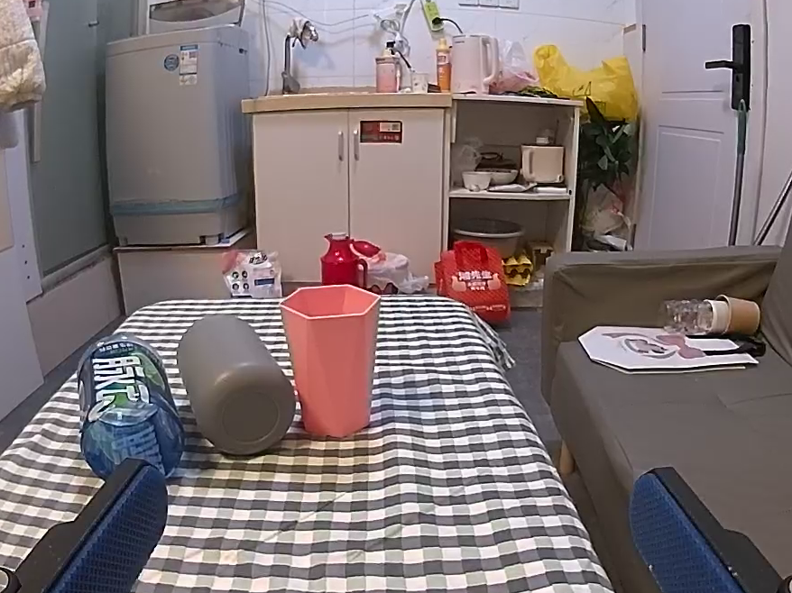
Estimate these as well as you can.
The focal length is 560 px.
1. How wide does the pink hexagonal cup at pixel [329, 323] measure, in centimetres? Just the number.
5.6
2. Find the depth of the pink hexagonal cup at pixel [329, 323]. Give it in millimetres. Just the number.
356
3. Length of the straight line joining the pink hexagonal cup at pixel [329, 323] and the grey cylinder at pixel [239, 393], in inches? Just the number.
2.9
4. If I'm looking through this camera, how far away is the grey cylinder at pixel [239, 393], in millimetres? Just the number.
346
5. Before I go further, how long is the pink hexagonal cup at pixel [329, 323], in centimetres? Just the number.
11.2
